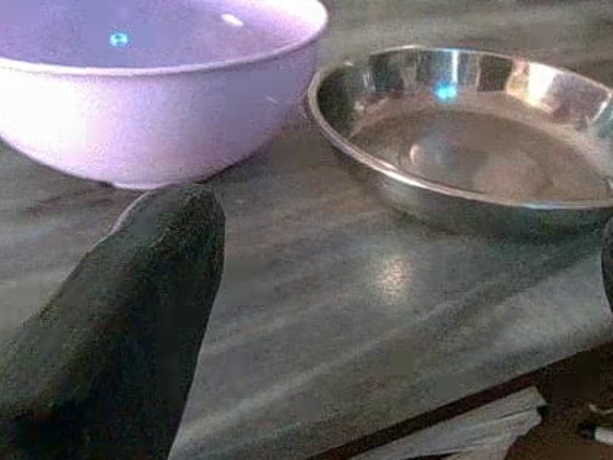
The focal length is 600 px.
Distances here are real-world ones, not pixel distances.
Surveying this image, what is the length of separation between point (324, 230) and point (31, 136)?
0.341ft

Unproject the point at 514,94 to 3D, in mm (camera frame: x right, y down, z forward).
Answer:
(109, -71, 299)

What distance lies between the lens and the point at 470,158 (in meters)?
0.27

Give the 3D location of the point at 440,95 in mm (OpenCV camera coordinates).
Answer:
(69, -69, 297)

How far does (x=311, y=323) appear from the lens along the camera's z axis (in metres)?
0.19

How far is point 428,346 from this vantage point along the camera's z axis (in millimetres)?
181

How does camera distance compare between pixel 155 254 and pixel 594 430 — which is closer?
pixel 155 254

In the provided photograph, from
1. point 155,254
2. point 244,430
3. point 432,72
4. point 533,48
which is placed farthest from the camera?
point 533,48

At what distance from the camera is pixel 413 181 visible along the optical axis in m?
0.21

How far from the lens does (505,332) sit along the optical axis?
187 millimetres

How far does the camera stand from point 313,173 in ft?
0.83

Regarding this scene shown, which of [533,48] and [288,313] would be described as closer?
[288,313]

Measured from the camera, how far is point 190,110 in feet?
0.64

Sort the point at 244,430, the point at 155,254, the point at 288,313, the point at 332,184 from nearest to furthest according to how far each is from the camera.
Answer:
the point at 155,254 < the point at 244,430 < the point at 288,313 < the point at 332,184

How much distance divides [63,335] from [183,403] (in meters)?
0.03

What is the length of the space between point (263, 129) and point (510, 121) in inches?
5.44

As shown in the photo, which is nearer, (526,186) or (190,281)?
(190,281)

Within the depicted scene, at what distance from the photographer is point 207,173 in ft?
0.74

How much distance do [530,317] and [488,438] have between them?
0.62 m

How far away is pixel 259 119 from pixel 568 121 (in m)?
0.17

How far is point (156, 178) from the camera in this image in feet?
0.72

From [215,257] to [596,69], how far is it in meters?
0.38

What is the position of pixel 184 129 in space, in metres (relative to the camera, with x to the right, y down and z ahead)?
(-0.040, -0.034, 0.200)
